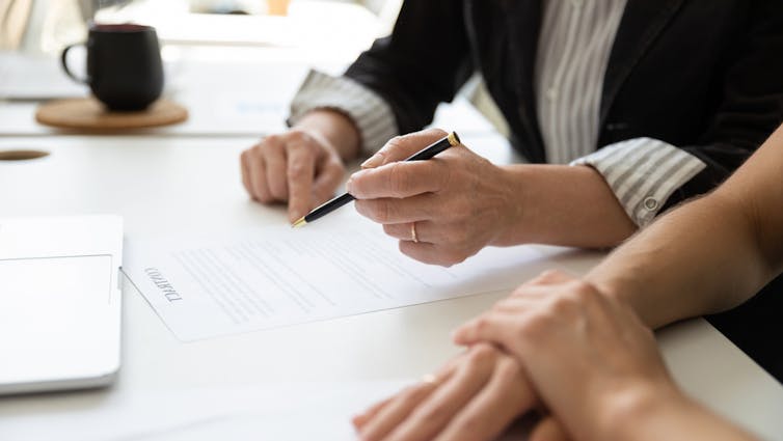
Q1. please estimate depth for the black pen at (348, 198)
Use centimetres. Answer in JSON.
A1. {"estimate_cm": 82.1}

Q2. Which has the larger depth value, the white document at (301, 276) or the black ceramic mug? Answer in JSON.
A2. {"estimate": "black ceramic mug"}

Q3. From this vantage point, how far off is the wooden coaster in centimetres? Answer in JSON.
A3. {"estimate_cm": 117.3}

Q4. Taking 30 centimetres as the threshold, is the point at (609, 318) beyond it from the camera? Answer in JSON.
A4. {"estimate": true}

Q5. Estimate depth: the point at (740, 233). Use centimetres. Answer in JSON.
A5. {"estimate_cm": 77.0}

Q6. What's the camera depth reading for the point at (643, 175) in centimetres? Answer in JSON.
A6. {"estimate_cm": 87.5}

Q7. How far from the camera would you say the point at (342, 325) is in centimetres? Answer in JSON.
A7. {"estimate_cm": 73.8}

